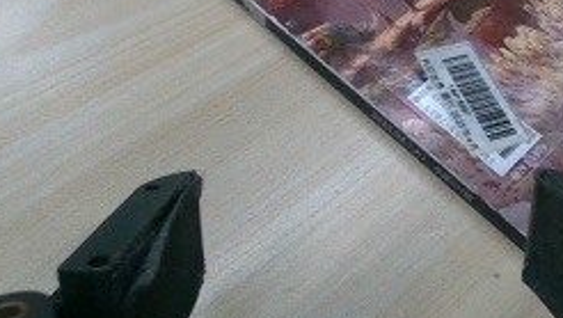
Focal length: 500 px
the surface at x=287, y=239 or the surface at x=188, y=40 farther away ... the surface at x=188, y=40
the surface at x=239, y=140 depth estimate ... 147 millimeters
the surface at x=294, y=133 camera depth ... 148 millimeters
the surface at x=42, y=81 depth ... 159 millimeters
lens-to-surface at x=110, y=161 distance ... 144 millimeters
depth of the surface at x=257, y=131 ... 148 millimeters
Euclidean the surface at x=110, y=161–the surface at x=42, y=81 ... 38 millimeters
